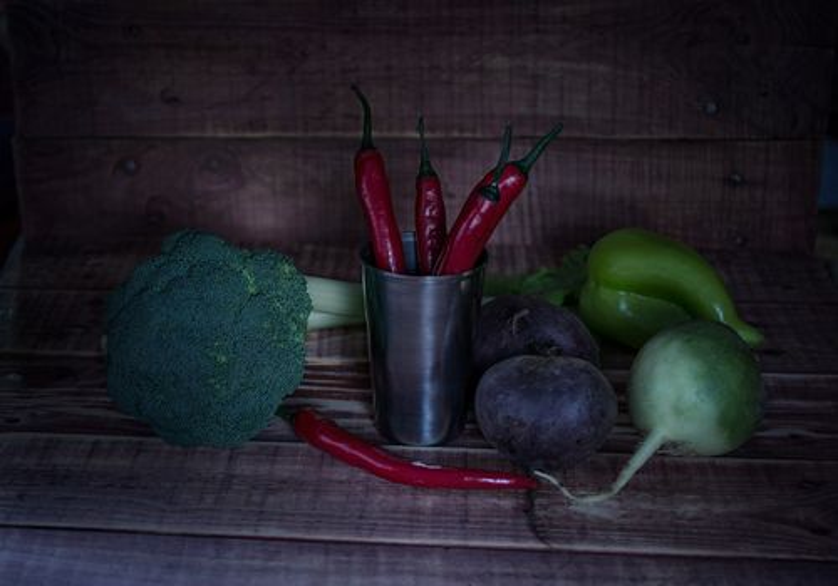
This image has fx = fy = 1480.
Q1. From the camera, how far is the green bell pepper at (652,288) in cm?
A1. about 93.9 cm

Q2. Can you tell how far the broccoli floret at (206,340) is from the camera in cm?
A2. about 81.0 cm

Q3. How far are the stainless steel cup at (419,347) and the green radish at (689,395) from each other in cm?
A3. about 14.9 cm

